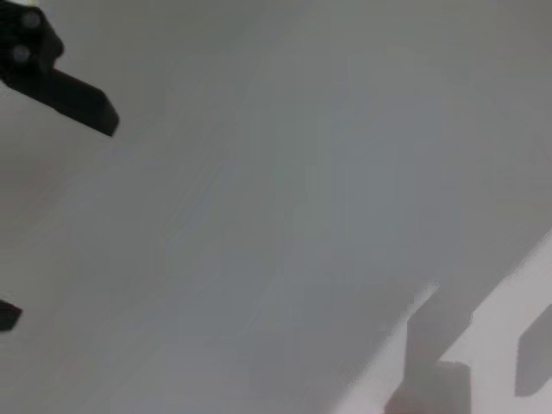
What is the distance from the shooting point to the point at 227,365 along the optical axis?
21.3 cm

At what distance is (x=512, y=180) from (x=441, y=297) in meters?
0.056

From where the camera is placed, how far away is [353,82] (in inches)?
9.01

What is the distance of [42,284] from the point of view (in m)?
0.226

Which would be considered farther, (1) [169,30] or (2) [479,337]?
(1) [169,30]

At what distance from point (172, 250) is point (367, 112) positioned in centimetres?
10.3

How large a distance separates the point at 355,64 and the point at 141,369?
158mm

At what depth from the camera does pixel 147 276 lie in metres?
0.222

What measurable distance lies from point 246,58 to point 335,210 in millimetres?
80

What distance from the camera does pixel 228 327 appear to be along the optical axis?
21.5cm

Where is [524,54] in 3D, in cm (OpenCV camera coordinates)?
(10.3, -6.5, 22.4)

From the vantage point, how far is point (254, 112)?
231 mm

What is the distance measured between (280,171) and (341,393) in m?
0.094

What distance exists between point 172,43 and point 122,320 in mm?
125

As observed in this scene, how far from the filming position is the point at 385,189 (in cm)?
22.0

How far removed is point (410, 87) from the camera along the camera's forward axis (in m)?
0.226

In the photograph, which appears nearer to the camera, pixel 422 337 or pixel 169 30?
pixel 422 337

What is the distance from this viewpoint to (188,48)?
23.9cm

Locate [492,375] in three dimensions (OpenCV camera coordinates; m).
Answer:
(0.081, 0.065, 0.203)

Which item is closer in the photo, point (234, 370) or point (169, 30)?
point (234, 370)

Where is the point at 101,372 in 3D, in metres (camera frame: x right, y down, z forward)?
(-0.074, 0.067, 0.217)
